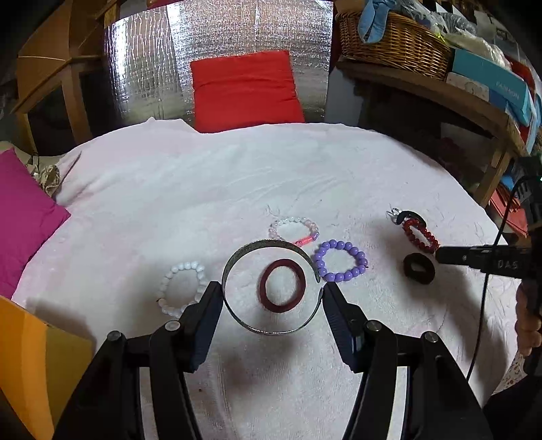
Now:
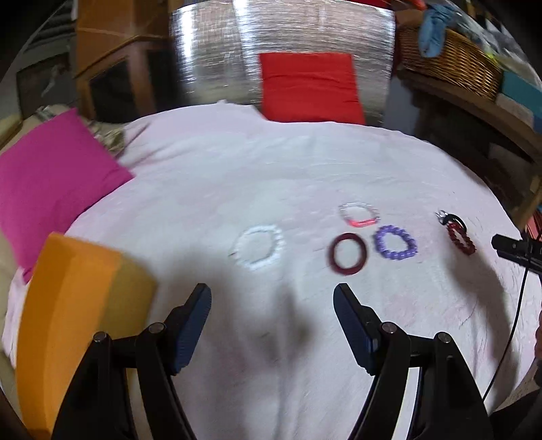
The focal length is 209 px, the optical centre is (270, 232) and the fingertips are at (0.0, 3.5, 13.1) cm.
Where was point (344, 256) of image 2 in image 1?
[277, 289]
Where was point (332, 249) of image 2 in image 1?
[263, 281]
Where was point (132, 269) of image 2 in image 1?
[64, 335]
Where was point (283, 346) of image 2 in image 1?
[219, 403]
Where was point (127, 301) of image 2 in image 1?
[67, 366]
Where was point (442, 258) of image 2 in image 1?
[399, 267]
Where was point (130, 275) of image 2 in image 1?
[63, 343]
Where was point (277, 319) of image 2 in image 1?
[209, 374]
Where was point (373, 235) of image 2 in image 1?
[312, 256]
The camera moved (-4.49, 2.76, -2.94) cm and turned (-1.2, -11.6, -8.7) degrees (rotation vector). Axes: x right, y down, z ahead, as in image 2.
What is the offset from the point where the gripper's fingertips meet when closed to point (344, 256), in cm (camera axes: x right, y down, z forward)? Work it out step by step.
Same point in image 1: (277, 289)
Lens distortion: too large to triangulate
Depth by eye ≈ 22.0 cm
Right of the camera ≈ 8.1 cm
Down from the camera ≈ 2.7 cm
From the fingertips = (right, down, depth) - fingertips = (8.1, 2.7, 22.0) - (0.0, 3.5, 13.1) = (8.1, -0.8, 8.9) cm
Between the fingers? no
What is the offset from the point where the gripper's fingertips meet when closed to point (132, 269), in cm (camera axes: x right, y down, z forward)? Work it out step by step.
Same point in image 1: (64, 335)
Lens distortion: too large to triangulate
Depth by eye ≈ 15.5 cm
Right of the camera ≈ -12.3 cm
Down from the camera ≈ 3.3 cm
From the fingertips = (right, down, depth) - fingertips = (-12.3, 3.3, 15.5) - (0.0, 3.5, 13.1) = (-12.3, -0.2, 2.4) cm
Between the fingers? no
